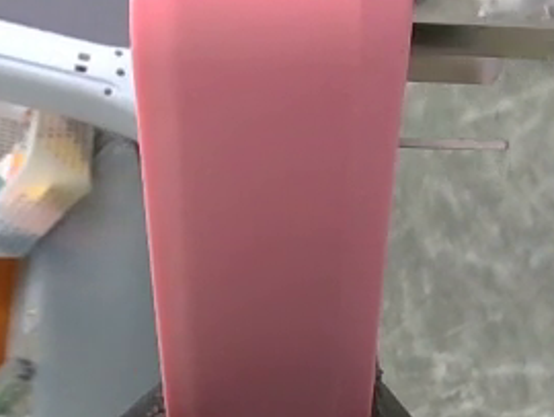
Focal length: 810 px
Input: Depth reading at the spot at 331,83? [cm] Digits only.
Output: 8.7
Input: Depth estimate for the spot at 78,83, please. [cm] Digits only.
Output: 62.0
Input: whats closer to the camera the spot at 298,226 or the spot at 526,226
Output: spot at 298,226
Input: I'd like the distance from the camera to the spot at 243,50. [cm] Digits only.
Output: 8.6
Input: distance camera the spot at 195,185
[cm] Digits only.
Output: 9.3
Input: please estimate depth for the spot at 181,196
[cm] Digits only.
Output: 9.4
